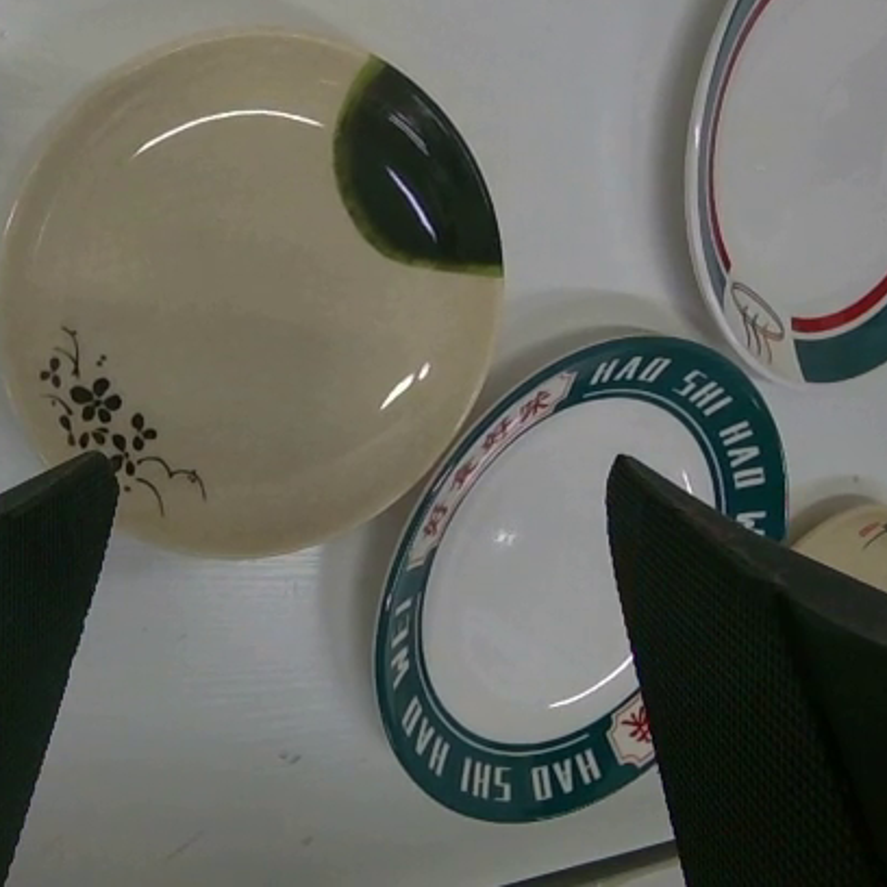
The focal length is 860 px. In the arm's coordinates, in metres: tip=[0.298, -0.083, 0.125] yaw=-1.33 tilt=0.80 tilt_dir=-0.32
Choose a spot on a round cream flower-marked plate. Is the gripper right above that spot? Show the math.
Round cream flower-marked plate: at (251, 279)
Where the gripper would land: (182, 352)
Offset right in the picture ≈ 0.020 m
Offset up in the picture ≈ 0.020 m
Picture right, in the arm's axes = (cos(yaw), sin(yaw)) = (cos(-1.33), sin(-1.33)) = (0.238, -0.971)
Picture up, in the arm's axes = (-sin(yaw), cos(yaw)) = (0.971, 0.238)
Move = offset right · picture right + offset up · picture up = 0.020 · (0.238, -0.971) + 0.020 · (0.971, 0.238) = (0.024, -0.015) m
New position = tip + move = (0.298, -0.083) + (0.024, -0.015) = (0.322, -0.098) m
Distance to move = √(0.024² + (-0.015)²) = 0.028 m
Lined up (within 0.02 m)? 0.028 ≥ 0.02, so no
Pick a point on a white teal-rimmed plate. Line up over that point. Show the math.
White teal-rimmed plate: at (859, 92)
Where the gripper would land: (182, 352)
Offset right in the picture ≈ 0.281 m
Offset up in the picture ≈ 0.085 m
Picture right, in the arm's axes = (cos(yaw), sin(yaw)) = (cos(-1.33), sin(-1.33)) = (0.238, -0.971)
Picture up, in the arm's axes = (-sin(yaw), cos(yaw)) = (0.971, 0.238)
Move = offset right · picture right + offset up · picture up = 0.281 · (0.238, -0.971) + 0.085 · (0.971, 0.238) = (0.149, -0.253) m
New position = tip + move = (0.298, -0.083) + (0.149, -0.253) = (0.447, -0.336) m
Distance to move = √(0.149² + (-0.253)²) = 0.294 m
Lined up before the move (within 0.02 m)? 0.294 ≥ 0.02, so no
